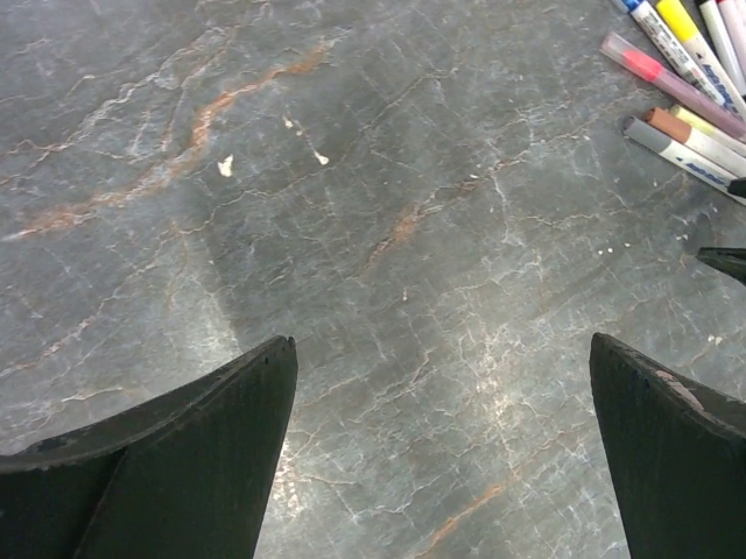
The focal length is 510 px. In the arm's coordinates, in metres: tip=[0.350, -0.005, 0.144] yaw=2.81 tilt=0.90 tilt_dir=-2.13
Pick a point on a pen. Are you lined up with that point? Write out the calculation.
Pen: pixel (623, 52)
Spot straight below the gripper: (377, 310)
Error right in the image ≈ 0.151 m
Error up in the image ≈ 0.154 m
Image right, in the arm's axes = (cos(yaw), sin(yaw)) = (cos(2.81), sin(2.81)) = (-0.946, 0.326)
Image up, in the arm's axes = (-sin(yaw), cos(yaw)) = (-0.326, -0.946)
Move = error right × image right + error up × image up = 0.151 × (-0.946, 0.326) + 0.154 × (-0.326, -0.946) = (-0.193, -0.096) m
Target = tip + move = (0.350, -0.005) + (-0.193, -0.096) = (0.157, -0.101) m
Distance to move = √((-0.193)² + (-0.096)²) = 0.216 m
Lined up (within 0.02 m)? 0.216 ≥ 0.02, so no
